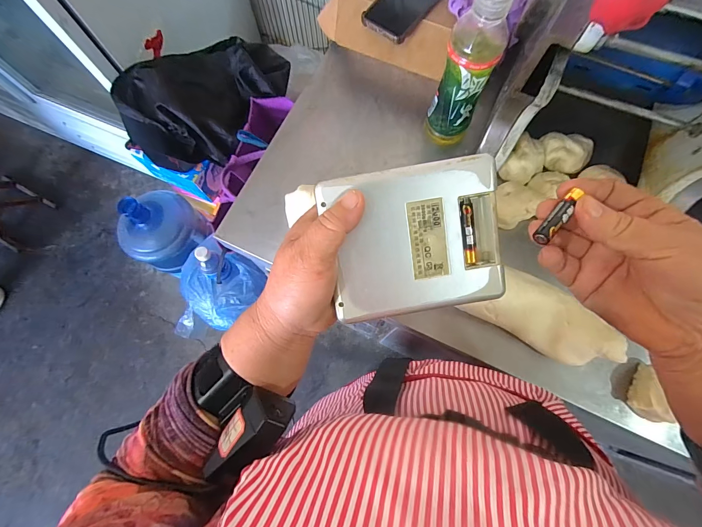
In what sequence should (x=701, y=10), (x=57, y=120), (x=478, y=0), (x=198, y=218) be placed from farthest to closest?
1. (x=57, y=120)
2. (x=198, y=218)
3. (x=478, y=0)
4. (x=701, y=10)

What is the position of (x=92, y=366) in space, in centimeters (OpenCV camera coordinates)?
(-97.7, 39.0, 126.4)

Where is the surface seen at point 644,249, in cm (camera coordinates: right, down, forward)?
(16.4, -0.8, 18.7)

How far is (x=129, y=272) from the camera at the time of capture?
1.36m

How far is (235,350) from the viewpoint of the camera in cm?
24.1

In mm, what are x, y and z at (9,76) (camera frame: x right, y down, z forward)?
(-1114, -610, 1093)

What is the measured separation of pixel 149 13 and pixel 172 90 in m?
0.27

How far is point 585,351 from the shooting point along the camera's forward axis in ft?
1.41

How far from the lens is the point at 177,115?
2.365 feet

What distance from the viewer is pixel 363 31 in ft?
1.76

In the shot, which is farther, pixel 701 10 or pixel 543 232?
pixel 701 10

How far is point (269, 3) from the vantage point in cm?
111.3

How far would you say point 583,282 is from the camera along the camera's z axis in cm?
23.0

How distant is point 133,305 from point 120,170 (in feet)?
1.97

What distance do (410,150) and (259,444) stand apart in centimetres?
49.7

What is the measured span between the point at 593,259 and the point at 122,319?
150.5 cm

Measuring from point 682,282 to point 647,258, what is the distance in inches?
0.75

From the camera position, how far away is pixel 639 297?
0.20 meters

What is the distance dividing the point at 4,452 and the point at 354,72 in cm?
167.9

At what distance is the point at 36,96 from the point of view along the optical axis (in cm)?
117.0

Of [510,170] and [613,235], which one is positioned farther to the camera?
[510,170]

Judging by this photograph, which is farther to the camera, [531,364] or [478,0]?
[531,364]

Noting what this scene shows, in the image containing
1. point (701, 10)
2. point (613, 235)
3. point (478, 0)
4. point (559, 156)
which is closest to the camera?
point (613, 235)
